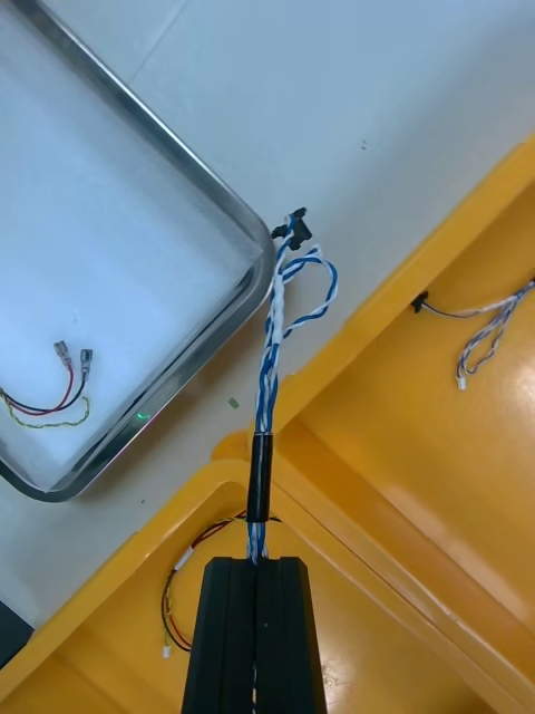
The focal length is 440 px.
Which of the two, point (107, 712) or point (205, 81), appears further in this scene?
point (107, 712)

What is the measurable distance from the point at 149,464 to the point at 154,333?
0.105m

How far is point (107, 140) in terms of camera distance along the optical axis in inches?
11.23

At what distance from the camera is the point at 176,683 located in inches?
14.61

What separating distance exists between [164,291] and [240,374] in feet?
0.256

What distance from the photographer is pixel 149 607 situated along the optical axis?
0.360 m

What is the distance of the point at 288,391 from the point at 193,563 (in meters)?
0.190

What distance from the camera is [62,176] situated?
29.3 centimetres

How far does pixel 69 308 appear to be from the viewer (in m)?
0.310

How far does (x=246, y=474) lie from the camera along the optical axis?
25.5 cm

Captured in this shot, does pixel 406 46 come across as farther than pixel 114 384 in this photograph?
No

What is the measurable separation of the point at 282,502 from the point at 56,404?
18.2cm

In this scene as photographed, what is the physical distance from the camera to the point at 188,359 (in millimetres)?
281

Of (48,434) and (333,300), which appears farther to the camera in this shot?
(48,434)

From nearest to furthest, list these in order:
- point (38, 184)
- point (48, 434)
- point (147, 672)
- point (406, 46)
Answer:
point (406, 46), point (38, 184), point (48, 434), point (147, 672)

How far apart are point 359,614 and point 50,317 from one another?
32.3 cm

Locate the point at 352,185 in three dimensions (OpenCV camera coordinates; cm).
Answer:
(6.1, -10.9, 28.1)

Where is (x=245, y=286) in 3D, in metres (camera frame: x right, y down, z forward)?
(-0.008, -0.046, 0.286)

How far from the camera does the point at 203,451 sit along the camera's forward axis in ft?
1.086

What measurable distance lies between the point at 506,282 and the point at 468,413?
8.9cm

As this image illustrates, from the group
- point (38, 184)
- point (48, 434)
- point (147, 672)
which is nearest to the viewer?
point (38, 184)

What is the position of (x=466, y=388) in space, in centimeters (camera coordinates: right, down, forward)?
(14.0, 2.2, 29.4)

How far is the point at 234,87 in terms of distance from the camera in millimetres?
275
